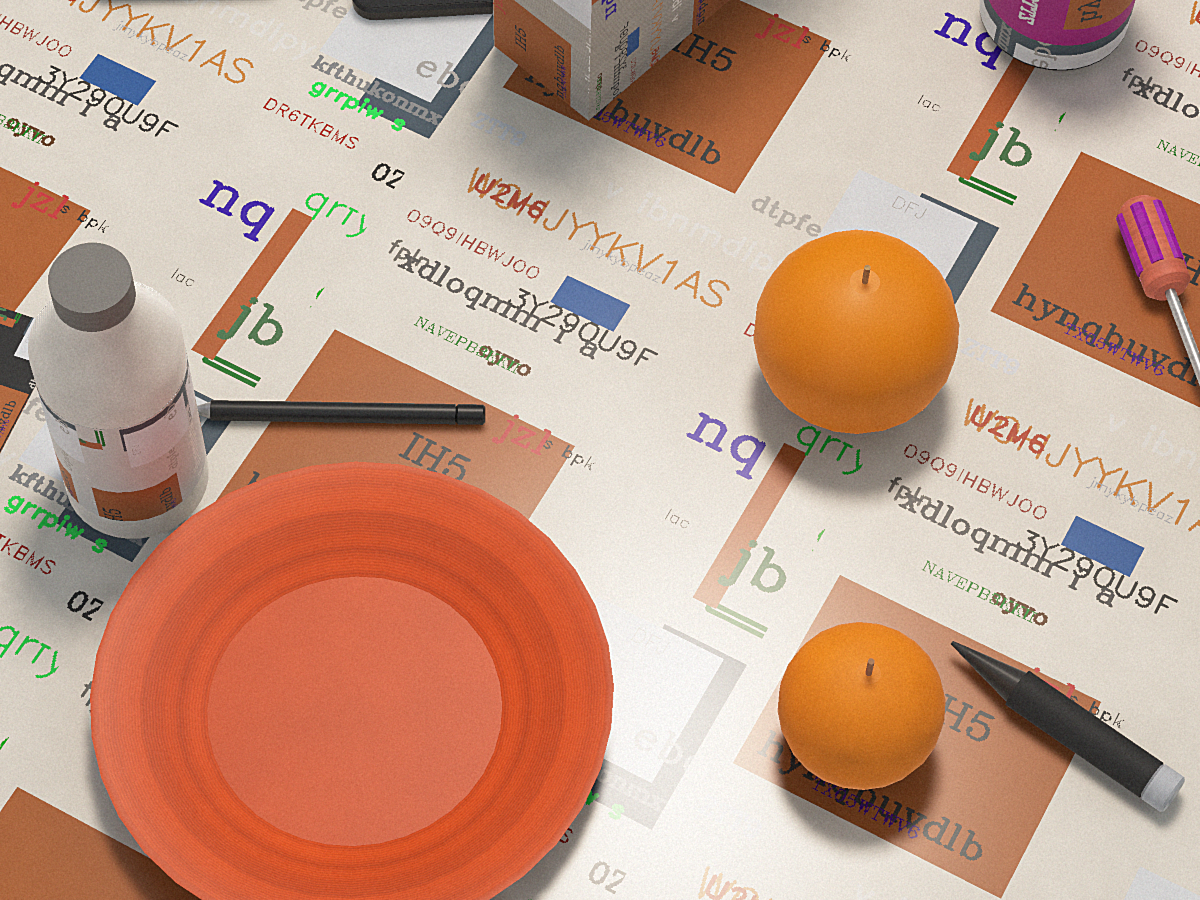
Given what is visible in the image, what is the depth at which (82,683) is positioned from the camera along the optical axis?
3.856 feet

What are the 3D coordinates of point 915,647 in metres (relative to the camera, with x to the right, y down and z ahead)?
(0.118, 0.074, 1.136)

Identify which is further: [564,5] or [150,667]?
[564,5]

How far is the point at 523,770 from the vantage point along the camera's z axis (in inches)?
45.29

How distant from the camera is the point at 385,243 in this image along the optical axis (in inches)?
50.26

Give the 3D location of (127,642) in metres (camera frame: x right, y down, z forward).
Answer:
(-0.181, 0.074, 1.165)

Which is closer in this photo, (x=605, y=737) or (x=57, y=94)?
(x=605, y=737)

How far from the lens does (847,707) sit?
111.6 cm

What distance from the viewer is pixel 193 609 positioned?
117.9 cm

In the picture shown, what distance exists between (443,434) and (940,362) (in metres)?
0.203

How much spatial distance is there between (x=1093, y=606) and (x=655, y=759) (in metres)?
0.186

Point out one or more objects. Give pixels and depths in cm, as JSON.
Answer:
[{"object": "pen", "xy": [343, 412], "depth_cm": 122.7}, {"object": "bottle", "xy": [117, 396], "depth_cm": 111.5}]

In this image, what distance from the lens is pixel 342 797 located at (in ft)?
3.773

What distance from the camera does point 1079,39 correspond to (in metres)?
1.303

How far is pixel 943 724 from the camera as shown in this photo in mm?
1174

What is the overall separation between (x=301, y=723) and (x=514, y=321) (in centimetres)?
20.0

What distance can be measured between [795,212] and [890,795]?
267 millimetres
